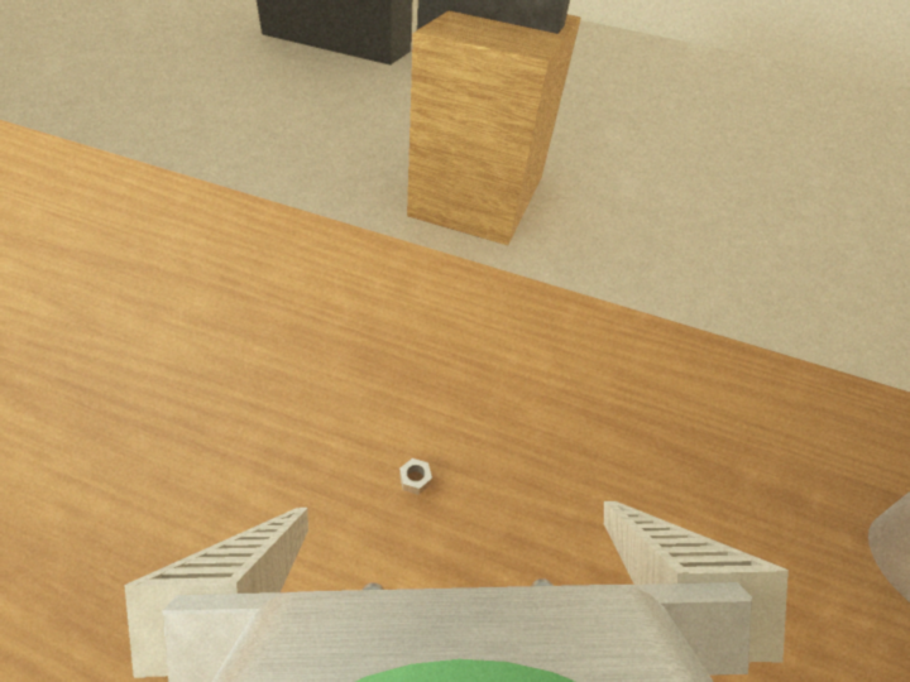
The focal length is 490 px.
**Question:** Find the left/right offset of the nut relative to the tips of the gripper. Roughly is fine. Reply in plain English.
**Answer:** Laterally, the nut lies away from the gripper tips by 2 cm left.

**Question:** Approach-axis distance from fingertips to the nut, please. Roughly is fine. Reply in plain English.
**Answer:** The nut lies ahead of the gripper tips, along the gripper axis, by 7 cm.

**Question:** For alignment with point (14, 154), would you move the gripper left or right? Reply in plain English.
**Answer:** Point (14, 154) lies to the gripper's left.

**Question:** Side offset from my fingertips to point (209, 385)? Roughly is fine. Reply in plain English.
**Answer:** The left/right displacement of point (209, 385) relative to the tool tip is 12 cm left.

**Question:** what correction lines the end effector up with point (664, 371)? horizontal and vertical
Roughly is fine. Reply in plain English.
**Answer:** Centering the claw on point (664, 371) means moving it 12 cm right and 2 cm up.

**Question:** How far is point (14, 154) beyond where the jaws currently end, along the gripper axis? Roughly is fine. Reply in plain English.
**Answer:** The gripper's remaining advance to be level with point (14, 154) is 24 cm.

